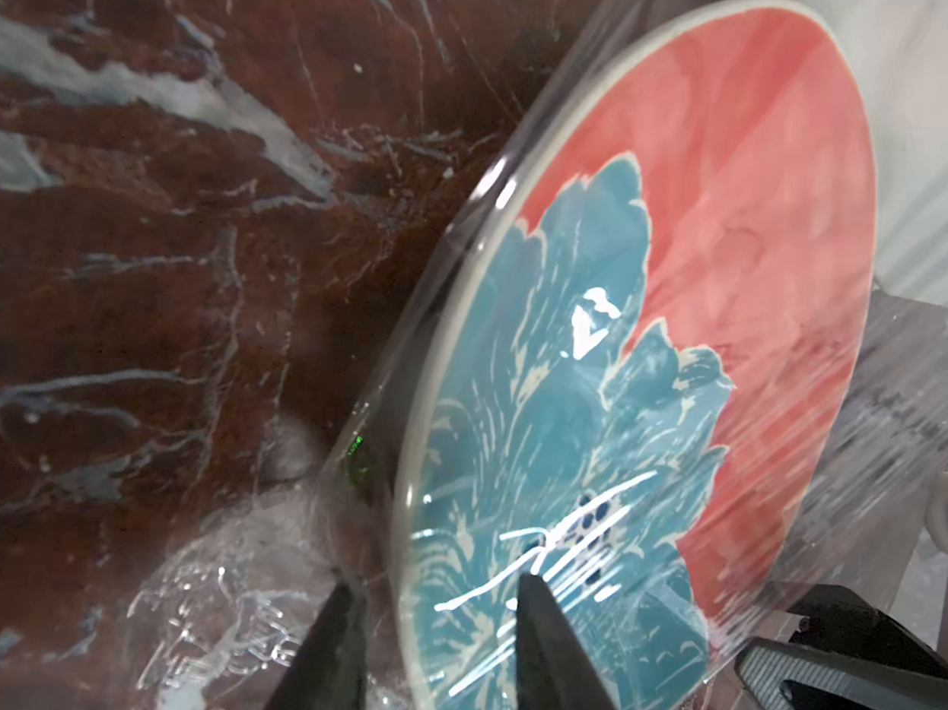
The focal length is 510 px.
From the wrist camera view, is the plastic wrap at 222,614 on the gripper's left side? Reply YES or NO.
YES
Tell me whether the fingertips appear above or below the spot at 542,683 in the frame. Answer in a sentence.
In the frame, the fingertips are above the spot at 542,683.
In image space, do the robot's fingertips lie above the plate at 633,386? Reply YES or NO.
NO.
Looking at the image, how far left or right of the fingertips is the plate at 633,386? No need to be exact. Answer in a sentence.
The lateral move that lines the hand up with the plate at 633,386 is 2 inches right.
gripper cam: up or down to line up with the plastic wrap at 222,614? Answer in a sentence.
As shown by the wrist cam, the gripper reaches the plastic wrap at 222,614 in aim by moving down.
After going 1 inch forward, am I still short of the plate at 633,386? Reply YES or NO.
YES
